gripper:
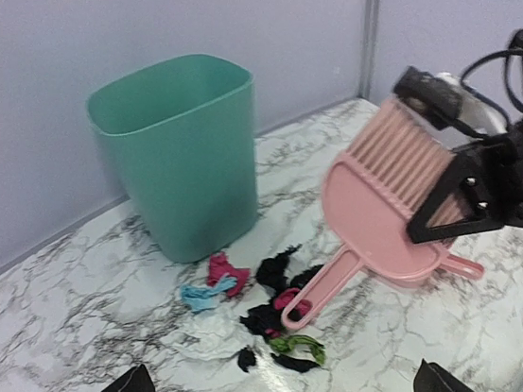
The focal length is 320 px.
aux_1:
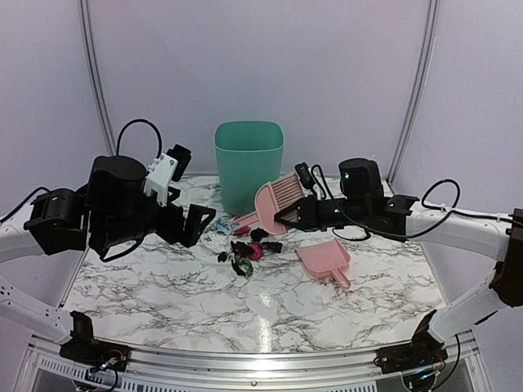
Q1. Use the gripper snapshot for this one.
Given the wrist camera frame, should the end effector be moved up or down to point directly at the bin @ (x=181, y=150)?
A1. That's a move up.

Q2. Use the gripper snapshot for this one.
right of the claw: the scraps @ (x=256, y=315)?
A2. no

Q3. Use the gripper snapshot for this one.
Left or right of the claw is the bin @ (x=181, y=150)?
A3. Left for the bin @ (x=181, y=150).

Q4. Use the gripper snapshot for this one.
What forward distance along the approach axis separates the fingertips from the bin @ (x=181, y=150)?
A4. That'd be 11.0 inches.

